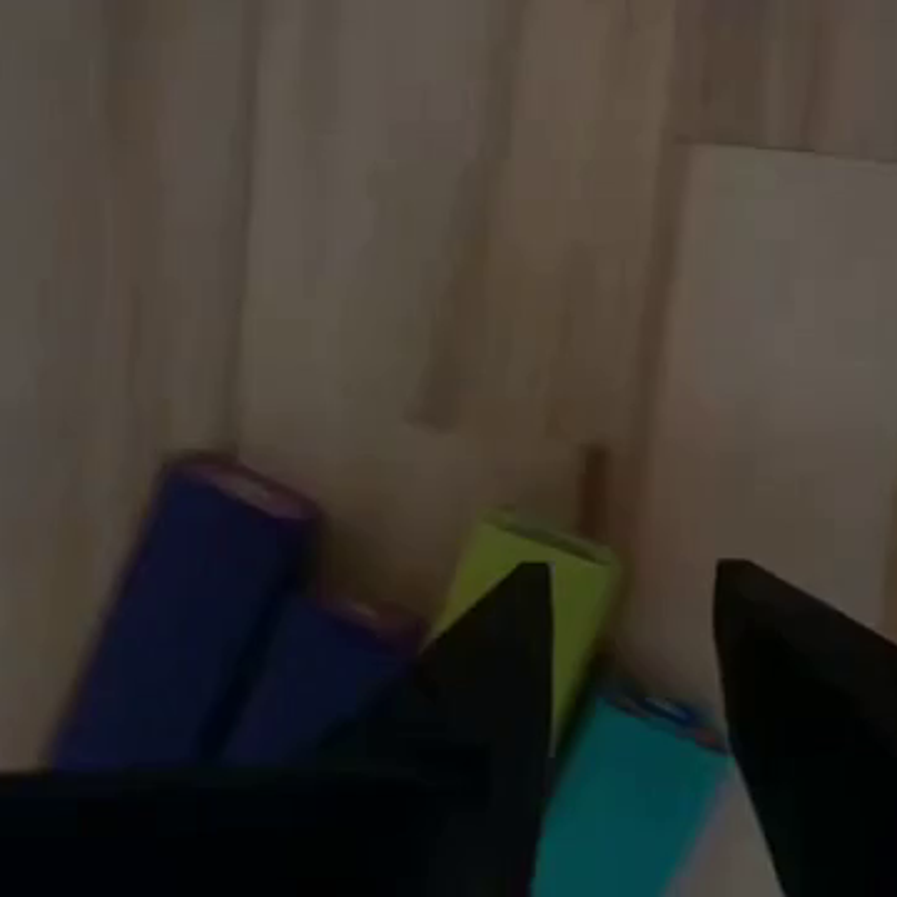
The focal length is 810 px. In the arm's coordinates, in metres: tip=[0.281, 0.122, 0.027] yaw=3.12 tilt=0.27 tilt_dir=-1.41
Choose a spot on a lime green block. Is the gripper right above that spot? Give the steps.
Lime green block: pixel (591, 576)
Spot straight below the gripper: (629, 553)
Gap right in the picture ≈ -0.006 m
Gap up in the picture ≈ 0.001 m
Picture right, in the arm's axes = (cos(yaw), sin(yaw)) = (cos(3.12), sin(3.12)) = (-1.000, 0.022)
Picture up, in the arm's axes = (-sin(yaw), cos(yaw)) = (-0.022, -1.000)
Move = gap right * picture right + gap up * picture up = -0.006 * (-1.000, 0.022) + 0.001 * (-0.022, -1.000) = (0.006, -0.001) m
Goal = tip + move = (0.281, 0.122) + (0.006, -0.001) = (0.287, 0.121) m
Distance to move = sqrt(0.006^2 + (-0.001)^2) = 0.006 m
Lined up (within 0.02 m)? 0.006 < 0.02, so yes
